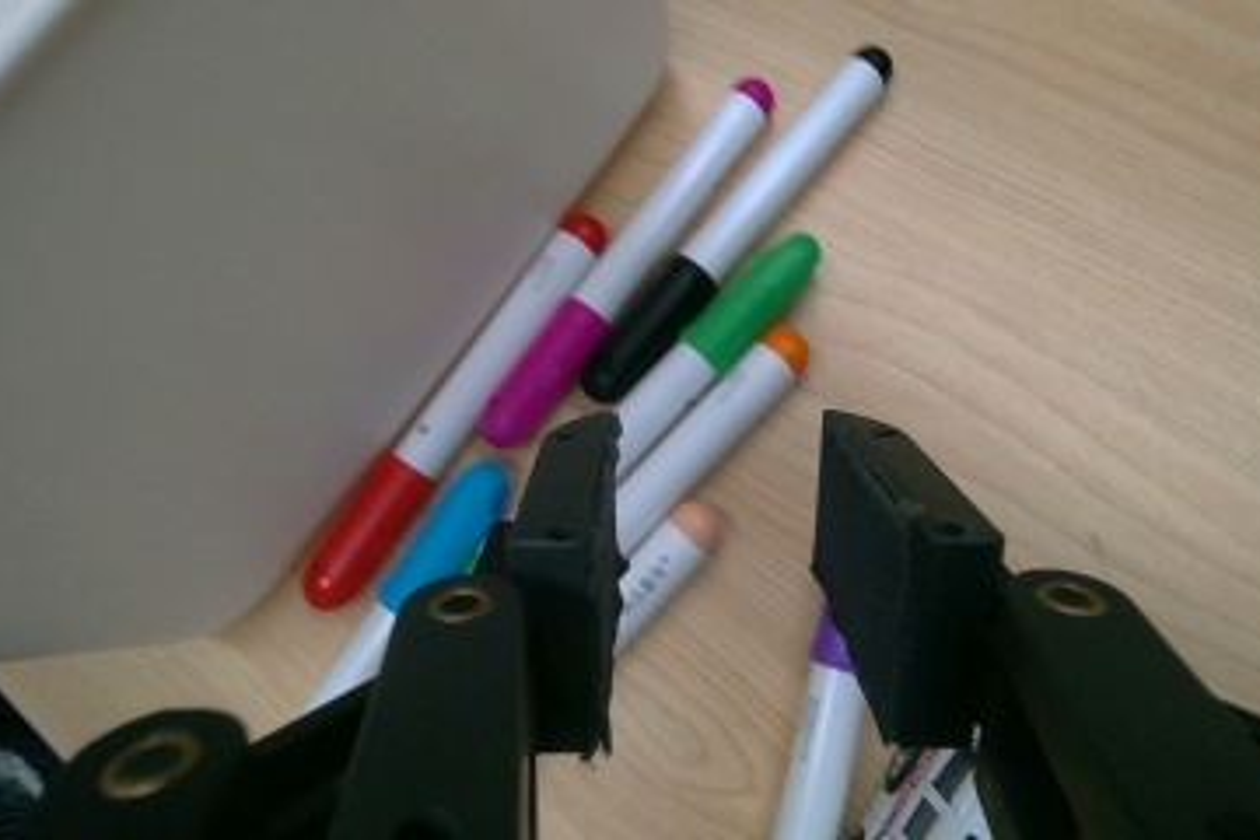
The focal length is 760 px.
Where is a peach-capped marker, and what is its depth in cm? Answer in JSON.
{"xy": [666, 561], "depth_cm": 19.6}
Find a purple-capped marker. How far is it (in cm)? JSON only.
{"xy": [537, 383], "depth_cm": 21.1}
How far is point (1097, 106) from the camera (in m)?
0.224
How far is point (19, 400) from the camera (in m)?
0.114
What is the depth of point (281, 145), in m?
0.127
